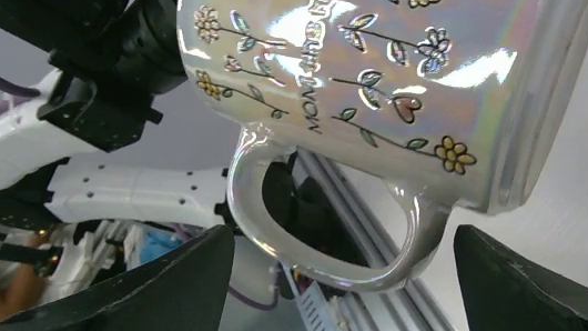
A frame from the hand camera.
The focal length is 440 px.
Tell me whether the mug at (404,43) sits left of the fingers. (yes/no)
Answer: no
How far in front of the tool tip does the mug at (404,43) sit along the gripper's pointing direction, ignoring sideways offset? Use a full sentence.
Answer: Along the gripper's pointing direction, the mug at (404,43) lies ahead of the fingertips by 16 millimeters.
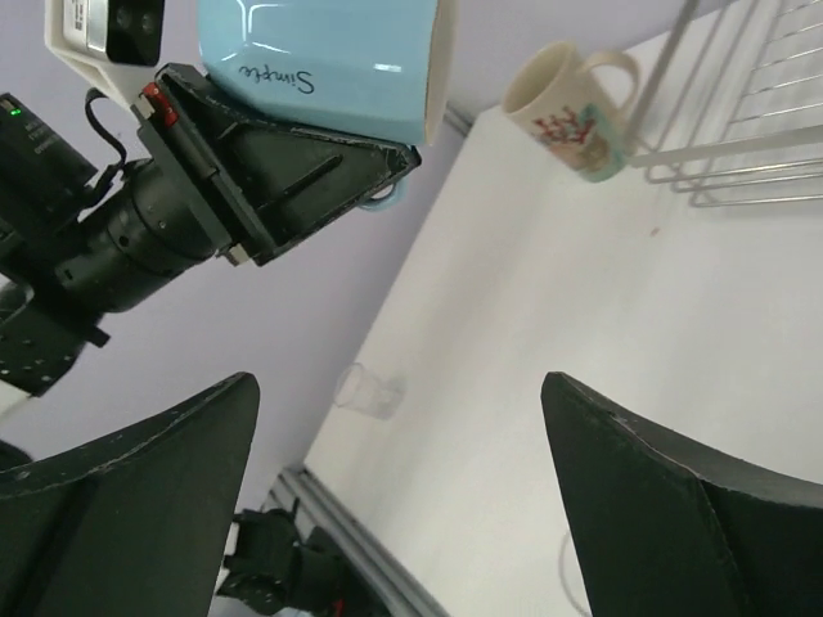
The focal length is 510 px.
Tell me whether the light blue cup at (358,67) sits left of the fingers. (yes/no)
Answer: yes
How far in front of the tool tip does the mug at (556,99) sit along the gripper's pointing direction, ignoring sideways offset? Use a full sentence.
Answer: Along the gripper's pointing direction, the mug at (556,99) lies ahead of the fingertips by 406 millimeters.
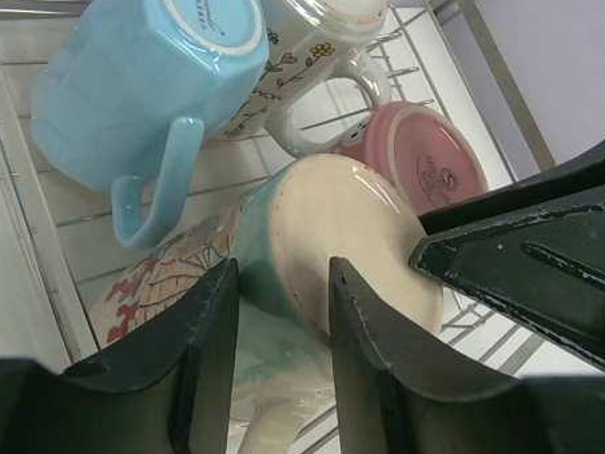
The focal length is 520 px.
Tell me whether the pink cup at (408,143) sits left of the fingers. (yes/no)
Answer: no
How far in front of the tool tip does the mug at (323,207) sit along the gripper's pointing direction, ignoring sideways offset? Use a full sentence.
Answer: Along the gripper's pointing direction, the mug at (323,207) lies ahead of the fingertips by 19 millimeters.
